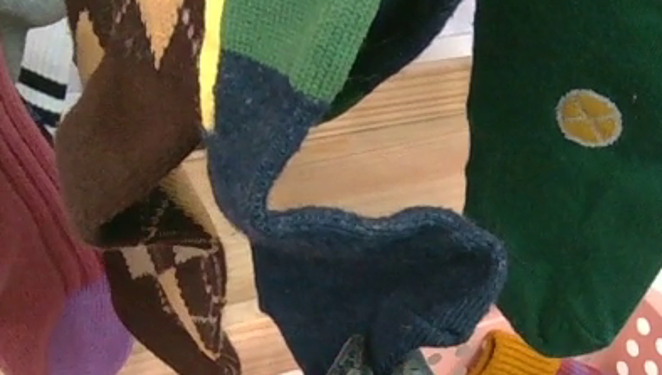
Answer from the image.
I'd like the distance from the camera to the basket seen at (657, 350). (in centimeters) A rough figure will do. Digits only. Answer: 33
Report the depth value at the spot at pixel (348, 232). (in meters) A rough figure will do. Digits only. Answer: 0.12
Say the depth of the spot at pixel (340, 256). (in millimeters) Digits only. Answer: 124
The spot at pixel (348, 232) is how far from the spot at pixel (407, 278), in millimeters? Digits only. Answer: 13
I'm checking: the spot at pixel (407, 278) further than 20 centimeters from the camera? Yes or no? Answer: no
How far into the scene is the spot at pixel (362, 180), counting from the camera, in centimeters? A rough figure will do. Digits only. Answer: 55
